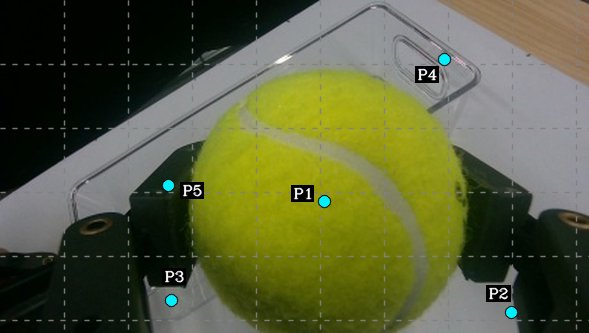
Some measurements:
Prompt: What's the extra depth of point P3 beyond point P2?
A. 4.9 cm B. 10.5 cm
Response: A.

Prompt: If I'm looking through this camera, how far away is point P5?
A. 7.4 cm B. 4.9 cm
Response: A.

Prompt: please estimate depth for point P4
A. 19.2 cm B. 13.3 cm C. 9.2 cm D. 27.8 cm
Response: A.

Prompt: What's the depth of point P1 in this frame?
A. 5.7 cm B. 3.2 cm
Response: A.

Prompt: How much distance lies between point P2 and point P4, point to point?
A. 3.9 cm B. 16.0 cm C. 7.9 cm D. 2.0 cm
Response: B.

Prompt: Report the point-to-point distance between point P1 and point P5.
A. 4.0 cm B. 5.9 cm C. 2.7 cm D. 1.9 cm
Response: A.

